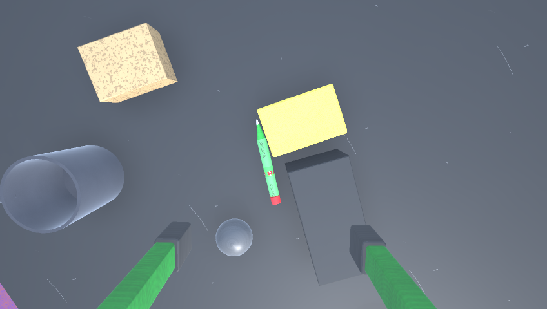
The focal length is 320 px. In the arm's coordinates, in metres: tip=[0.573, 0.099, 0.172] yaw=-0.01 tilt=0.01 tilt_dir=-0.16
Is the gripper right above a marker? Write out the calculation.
Marker: pixel (268, 166)
Going straight down, the gripper lands at: (269, 163)
Error right in the image ≈ -0.002 m
Error up in the image ≈ -0.003 m
Image right, in the arm's axes = (cos(yaw), sin(yaw)) = (cos(-0.01), sin(-0.01)) = (1.000, -0.010)
Image up, in the arm's axes = (-sin(yaw), cos(yaw)) = (0.010, 1.000)
Move = error right × image right + error up × image up = -0.002 × (1.000, -0.010) + (-0.003) × (0.010, 1.000) = (-0.002, -0.003) m
Goal = tip + move = (0.573, 0.099) + (-0.002, -0.003) = (0.571, 0.096) m
Distance to move = √((-0.002)² + (-0.003)²) = 0.004 m
Lined up (within 0.02 m)? 0.004 < 0.02, so yes
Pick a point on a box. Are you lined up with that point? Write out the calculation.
Box: pixel (327, 211)
Going straight down, the gripper lands at: (269, 163)
Error right in the image ≈ 0.060 m
Error up in the image ≈ -0.041 m
Image right, in the arm's axes = (cos(yaw), sin(yaw)) = (cos(-0.01), sin(-0.01)) = (1.000, -0.010)
Image up, in the arm's axes = (-sin(yaw), cos(yaw)) = (0.010, 1.000)
Move = error right × image right + error up × image up = 0.060 × (1.000, -0.010) + (-0.041) × (0.010, 1.000) = (0.060, -0.042) m
Goal = tip + move = (0.573, 0.099) + (0.060, -0.042) = (0.633, 0.057) m
Distance to move = √(0.060² + (-0.042)²) = 0.073 m
Lined up (within 0.02 m)? 0.073 ≥ 0.02, so no
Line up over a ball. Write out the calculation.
Ball: pixel (233, 237)
Going straight down, the gripper lands at: (269, 163)
Error right in the image ≈ -0.038 m
Error up in the image ≈ -0.078 m
Image right, in the arm's axes = (cos(yaw), sin(yaw)) = (cos(-0.01), sin(-0.01)) = (1.000, -0.010)
Image up, in the arm's axes = (-sin(yaw), cos(yaw)) = (0.010, 1.000)
Move = error right × image right + error up × image up = -0.038 × (1.000, -0.010) + (-0.078) × (0.010, 1.000) = (-0.039, -0.078) m
Goal = tip + move = (0.573, 0.099) + (-0.039, -0.078) = (0.534, 0.021) m
Distance to move = √((-0.039)² + (-0.078)²) = 0.087 m
Lined up to begin with (within 0.02 m)? 0.087 ≥ 0.02, so no
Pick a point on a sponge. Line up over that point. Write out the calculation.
Sponge: pixel (302, 120)
Going straight down, the gripper lands at: (269, 163)
Error right in the image ≈ 0.035 m
Error up in the image ≈ 0.051 m
Image right, in the arm's axes = (cos(yaw), sin(yaw)) = (cos(-0.01), sin(-0.01)) = (1.000, -0.010)
Image up, in the arm's axes = (-sin(yaw), cos(yaw)) = (0.010, 1.000)
Move = error right × image right + error up × image up = 0.035 × (1.000, -0.010) + 0.051 × (0.010, 1.000) = (0.036, 0.051) m
Goal = tip + move = (0.573, 0.099) + (0.036, 0.051) = (0.609, 0.150) m
Distance to move = √(0.036² + 0.051²) = 0.062 m
Lined up to begin with (within 0.02 m)? 0.062 ≥ 0.02, so no
